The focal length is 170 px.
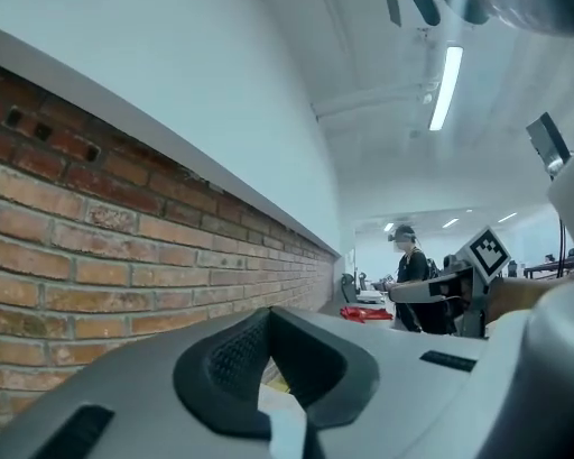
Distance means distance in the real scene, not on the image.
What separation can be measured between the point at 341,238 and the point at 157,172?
9.499ft

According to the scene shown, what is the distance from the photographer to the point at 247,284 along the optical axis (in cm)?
67.3

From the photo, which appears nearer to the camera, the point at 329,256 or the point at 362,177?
the point at 329,256

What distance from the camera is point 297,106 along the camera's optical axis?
3.542 feet

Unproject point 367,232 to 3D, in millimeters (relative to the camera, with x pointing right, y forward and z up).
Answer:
(1969, 4037, -84)

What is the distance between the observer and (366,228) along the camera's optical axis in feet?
13.09

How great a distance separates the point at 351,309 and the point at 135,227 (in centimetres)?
190.9

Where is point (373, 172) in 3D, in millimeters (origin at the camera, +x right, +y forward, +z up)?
(1638, 2962, 1053)

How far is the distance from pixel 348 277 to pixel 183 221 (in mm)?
2649

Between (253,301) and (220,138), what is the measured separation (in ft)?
2.11

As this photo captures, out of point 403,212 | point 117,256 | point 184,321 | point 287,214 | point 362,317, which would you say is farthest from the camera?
point 403,212

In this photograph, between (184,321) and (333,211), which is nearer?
(184,321)

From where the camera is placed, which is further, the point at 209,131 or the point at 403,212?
the point at 403,212

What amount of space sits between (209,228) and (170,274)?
0.19 m

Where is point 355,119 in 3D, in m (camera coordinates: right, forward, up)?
(0.985, 2.053, 1.500)

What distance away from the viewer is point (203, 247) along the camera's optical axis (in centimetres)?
48.1

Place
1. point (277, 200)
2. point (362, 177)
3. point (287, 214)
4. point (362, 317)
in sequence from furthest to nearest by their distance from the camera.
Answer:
point (362, 177) > point (362, 317) > point (287, 214) > point (277, 200)

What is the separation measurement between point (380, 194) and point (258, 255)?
285.5 centimetres

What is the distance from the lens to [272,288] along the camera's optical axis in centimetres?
87.6

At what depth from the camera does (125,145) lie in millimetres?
259

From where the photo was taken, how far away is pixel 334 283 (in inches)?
110.46

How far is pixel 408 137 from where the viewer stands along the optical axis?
7.386ft

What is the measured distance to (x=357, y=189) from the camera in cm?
304.1
